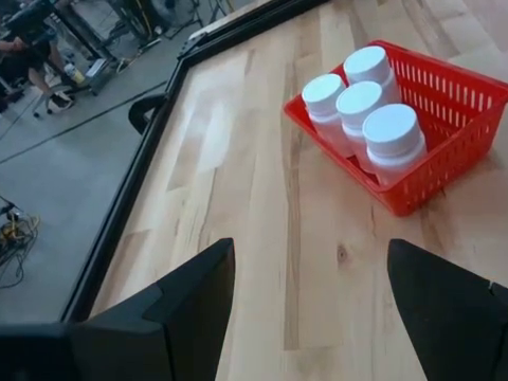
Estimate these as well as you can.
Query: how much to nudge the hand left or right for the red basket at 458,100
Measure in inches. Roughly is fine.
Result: right 5 inches
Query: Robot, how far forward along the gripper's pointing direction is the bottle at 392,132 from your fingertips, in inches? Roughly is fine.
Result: 5 inches
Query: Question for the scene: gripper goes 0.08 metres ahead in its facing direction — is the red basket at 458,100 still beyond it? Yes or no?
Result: yes
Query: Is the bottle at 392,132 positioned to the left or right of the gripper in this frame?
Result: right
